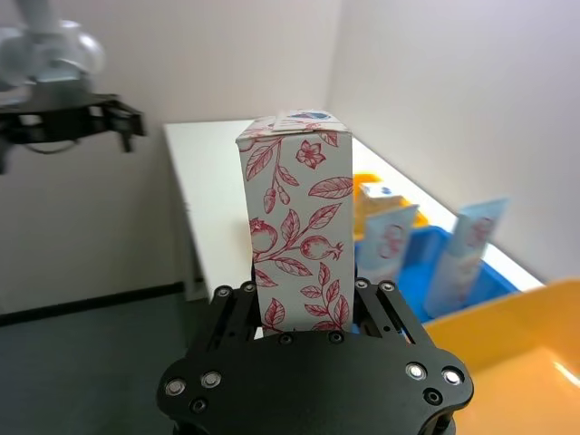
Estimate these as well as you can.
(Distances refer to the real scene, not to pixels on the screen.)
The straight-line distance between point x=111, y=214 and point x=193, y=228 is 22 inches.
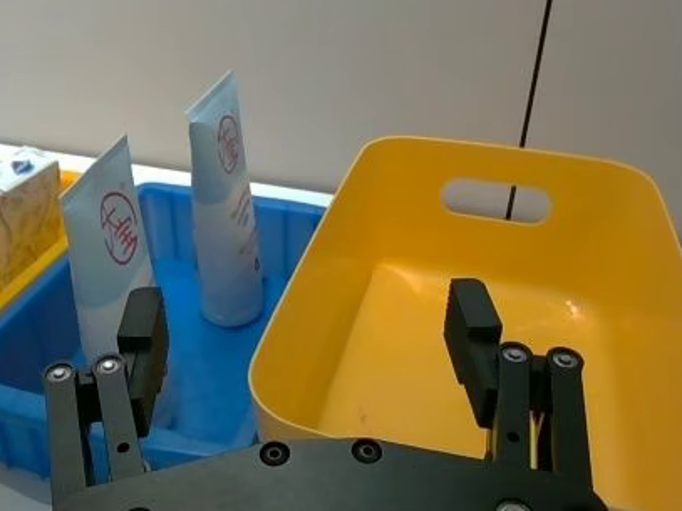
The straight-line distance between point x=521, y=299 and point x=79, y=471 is 15 inches.
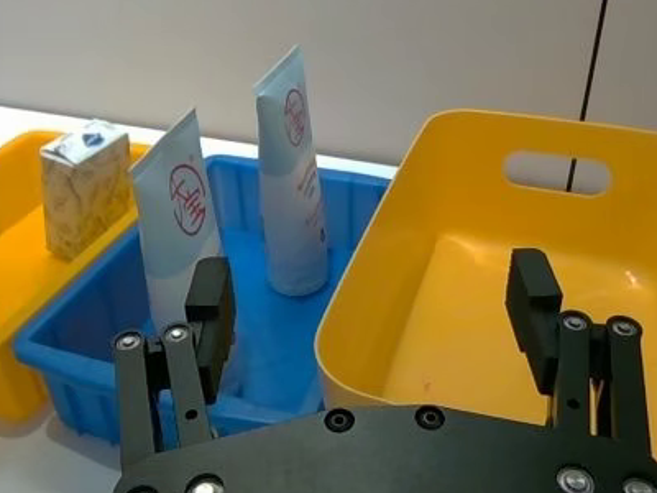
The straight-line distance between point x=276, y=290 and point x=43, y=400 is 6 inches.
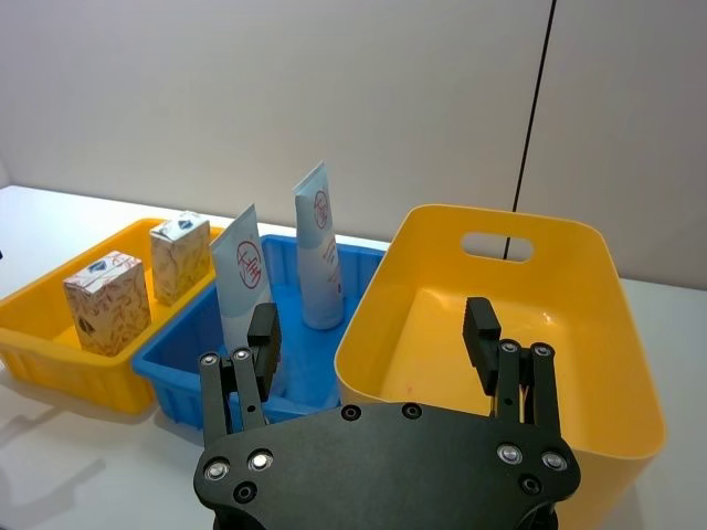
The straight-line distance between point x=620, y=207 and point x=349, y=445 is 20 inches.
